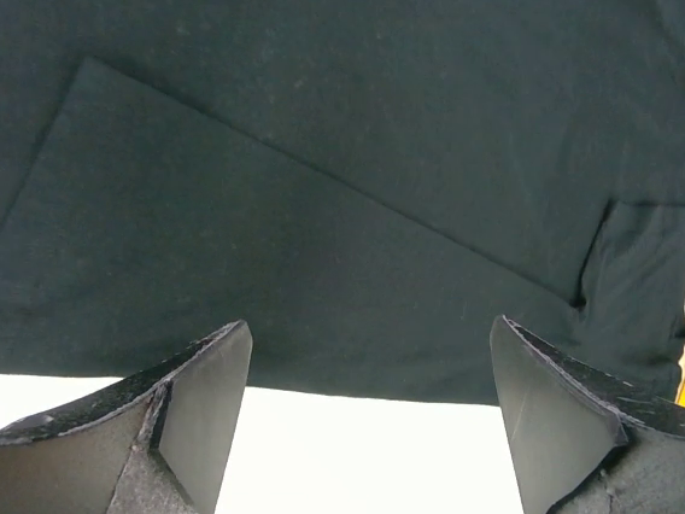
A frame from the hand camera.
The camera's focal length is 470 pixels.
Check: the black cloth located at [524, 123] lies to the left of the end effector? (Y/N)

N

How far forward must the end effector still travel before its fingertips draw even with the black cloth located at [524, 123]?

roughly 246 mm

